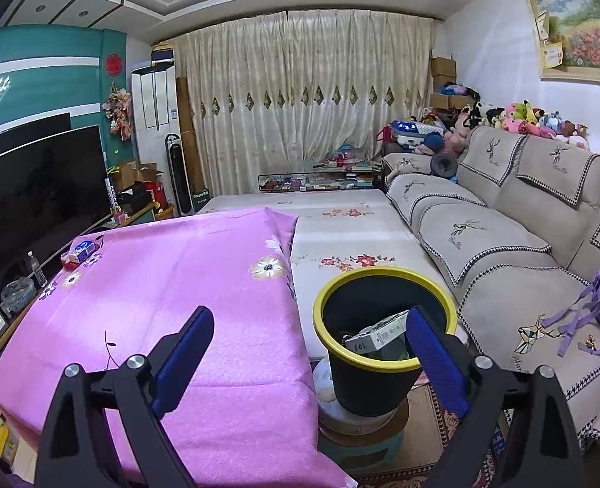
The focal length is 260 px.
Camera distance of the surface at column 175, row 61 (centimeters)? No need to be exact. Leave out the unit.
207

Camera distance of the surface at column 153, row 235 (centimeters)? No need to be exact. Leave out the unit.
57

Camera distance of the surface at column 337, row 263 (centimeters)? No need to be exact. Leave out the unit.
137

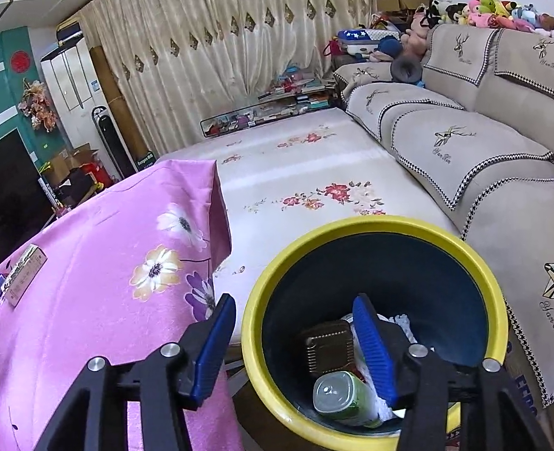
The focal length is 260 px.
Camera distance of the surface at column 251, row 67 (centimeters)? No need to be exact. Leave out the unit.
234

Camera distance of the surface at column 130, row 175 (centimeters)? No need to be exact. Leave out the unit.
224

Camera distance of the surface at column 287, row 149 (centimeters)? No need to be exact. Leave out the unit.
165

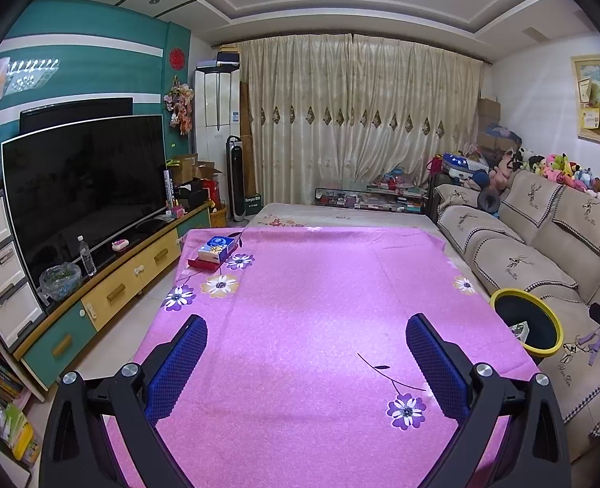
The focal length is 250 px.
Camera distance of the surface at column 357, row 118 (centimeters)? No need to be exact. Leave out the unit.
258

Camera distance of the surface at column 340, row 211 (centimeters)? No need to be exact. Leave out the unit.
251

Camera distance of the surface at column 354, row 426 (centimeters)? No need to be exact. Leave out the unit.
20

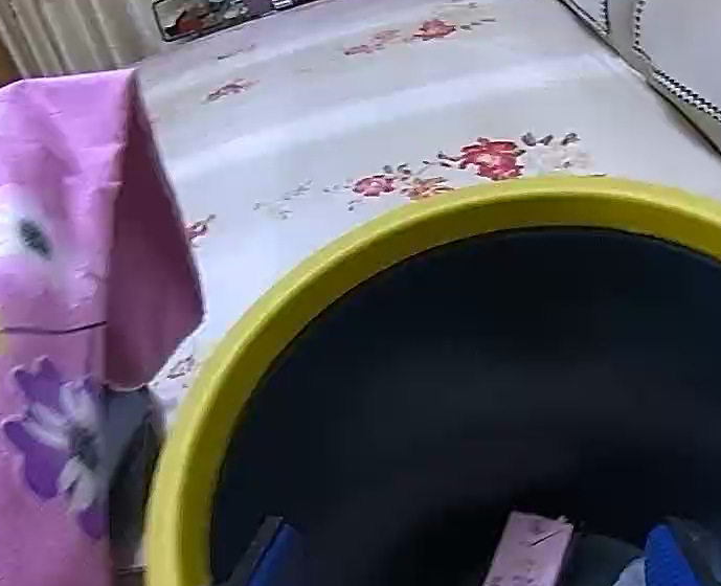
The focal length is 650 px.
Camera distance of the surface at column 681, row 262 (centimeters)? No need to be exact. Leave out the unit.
21

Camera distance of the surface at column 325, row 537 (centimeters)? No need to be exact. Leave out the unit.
25

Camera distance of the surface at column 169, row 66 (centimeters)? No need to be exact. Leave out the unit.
208

